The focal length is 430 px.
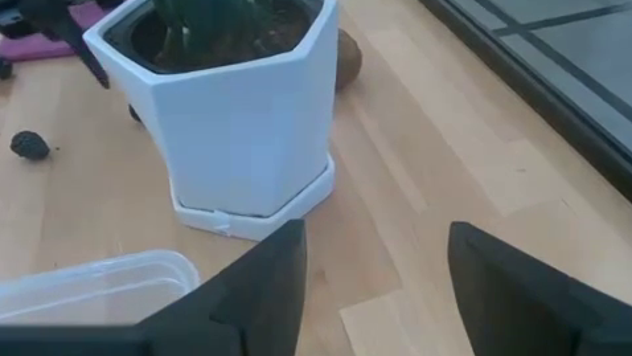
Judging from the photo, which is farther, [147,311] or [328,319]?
[328,319]

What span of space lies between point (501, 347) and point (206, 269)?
0.793 feet

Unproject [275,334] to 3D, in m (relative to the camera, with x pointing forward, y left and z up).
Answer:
(0.077, 0.007, -0.028)

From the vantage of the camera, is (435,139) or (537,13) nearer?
(435,139)

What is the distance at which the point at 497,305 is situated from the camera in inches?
3.13

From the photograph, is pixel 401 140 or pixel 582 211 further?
pixel 401 140

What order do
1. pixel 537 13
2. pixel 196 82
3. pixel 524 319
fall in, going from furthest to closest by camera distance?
pixel 537 13
pixel 196 82
pixel 524 319

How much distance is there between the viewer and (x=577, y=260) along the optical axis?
0.283 m

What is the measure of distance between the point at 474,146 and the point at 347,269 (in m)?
0.161

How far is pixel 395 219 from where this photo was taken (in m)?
0.314

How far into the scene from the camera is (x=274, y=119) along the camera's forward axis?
9.21 inches

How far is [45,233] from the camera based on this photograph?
31.9 centimetres

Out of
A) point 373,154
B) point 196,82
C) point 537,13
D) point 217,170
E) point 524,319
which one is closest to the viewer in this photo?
point 524,319

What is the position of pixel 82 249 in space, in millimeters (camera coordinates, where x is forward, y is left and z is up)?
(308, 162, -50)

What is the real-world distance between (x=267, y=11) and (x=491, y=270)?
0.663 ft

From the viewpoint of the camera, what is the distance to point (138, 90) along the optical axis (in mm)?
218

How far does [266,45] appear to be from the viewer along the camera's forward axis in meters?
0.246

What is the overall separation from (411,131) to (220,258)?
19.4 cm

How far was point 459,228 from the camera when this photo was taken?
10.0 centimetres

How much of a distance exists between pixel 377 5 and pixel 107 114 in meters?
0.337

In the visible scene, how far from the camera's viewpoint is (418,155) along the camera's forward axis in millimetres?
358

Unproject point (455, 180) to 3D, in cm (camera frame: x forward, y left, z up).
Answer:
(33.7, -11.0, -0.2)

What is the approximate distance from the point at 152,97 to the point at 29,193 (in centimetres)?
20.6
